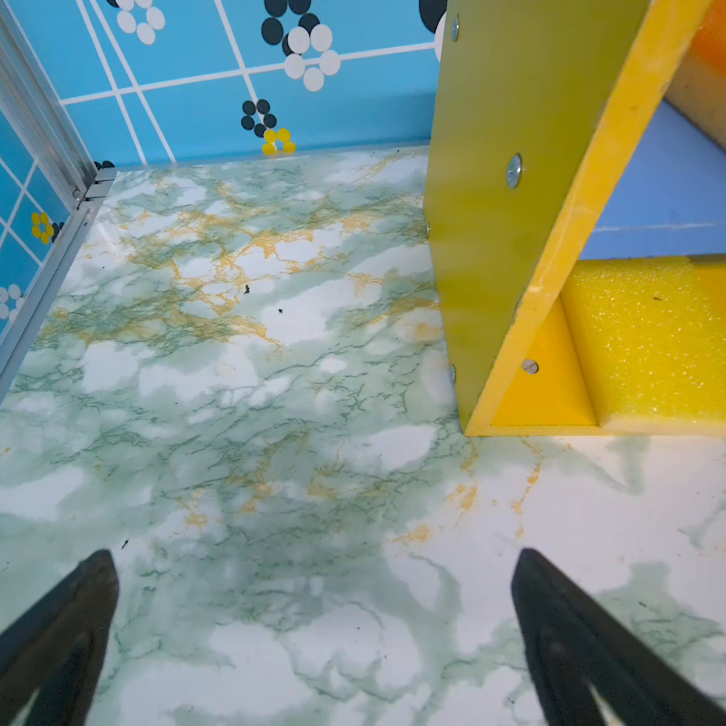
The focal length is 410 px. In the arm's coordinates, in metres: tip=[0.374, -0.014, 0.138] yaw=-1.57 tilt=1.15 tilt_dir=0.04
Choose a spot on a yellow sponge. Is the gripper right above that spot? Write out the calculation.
Yellow sponge: pixel (667, 382)
Spot straight below the gripper: (330, 633)
Gap right in the picture ≈ 0.183 m
Gap up in the picture ≈ 0.096 m
Picture right, in the arm's axes = (cos(yaw), sin(yaw)) = (cos(-1.57), sin(-1.57)) = (0.001, -1.000)
Picture up, in the arm's axes = (-sin(yaw), cos(yaw)) = (1.000, 0.001)
Move = gap right × picture right + gap up × picture up = 0.183 × (0.001, -1.000) + 0.096 × (1.000, 0.001) = (0.096, -0.183) m
Target = tip + move = (0.374, -0.014) + (0.096, -0.183) = (0.470, -0.197) m
Distance to move = √(0.096² + (-0.183)²) = 0.207 m
Lined up (within 0.02 m)? 0.207 ≥ 0.02, so no
